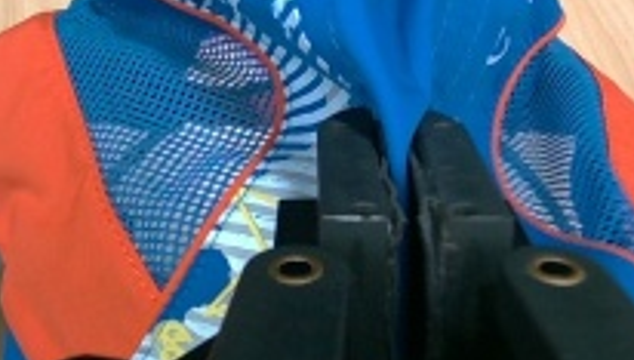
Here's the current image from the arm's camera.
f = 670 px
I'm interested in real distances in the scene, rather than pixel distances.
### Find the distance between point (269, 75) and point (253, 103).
0.7cm

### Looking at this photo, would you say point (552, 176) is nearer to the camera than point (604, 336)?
Nope

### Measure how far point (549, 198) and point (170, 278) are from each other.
7.3cm

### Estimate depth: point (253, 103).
14.3cm

